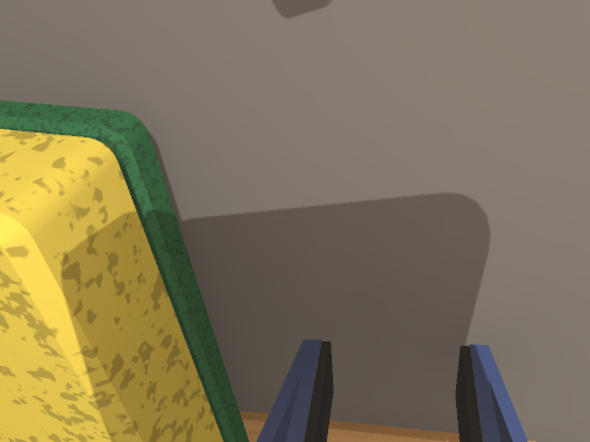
* **measured fingertip distance to the sponge:** 4.4 cm
* **left or right from the jaws to the spot at (225, 177):** Left
* **the spot at (187, 340) distance from fingertips:** 3.5 cm
* **the spot at (189, 52) ahead of fingertips along the gripper's pointing direction:** 0.6 cm
